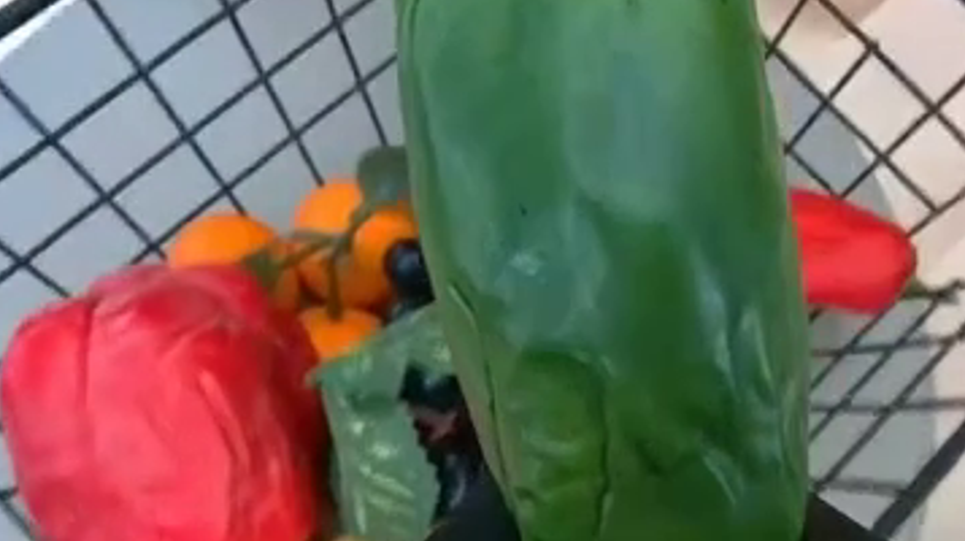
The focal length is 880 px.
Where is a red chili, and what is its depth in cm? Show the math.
Position in the image: (855, 255)
Endpoints: (852, 204), (852, 312)
Size in pixels = 312 - 204 = 108 px
Actual size ≈ 3.7 cm
Depth = focal length × actual size / size in pixels = 880 × 3.7 / 108 = 30.1 cm
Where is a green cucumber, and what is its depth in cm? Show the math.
Position in the image: (598, 282)
Endpoints: (461, 379), (805, 324)
Size in pixels = √((805 - 461)² + (379 - 324)²) = 348 px
Actual size ≈ 3.2 cm
Depth = focal length × actual size / size in pixels = 880 × 3.2 / 348 = 8.1 cm
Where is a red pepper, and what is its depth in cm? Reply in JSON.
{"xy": [168, 428], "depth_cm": 20.9}
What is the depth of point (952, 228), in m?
0.361
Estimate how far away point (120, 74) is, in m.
0.318
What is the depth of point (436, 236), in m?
0.080
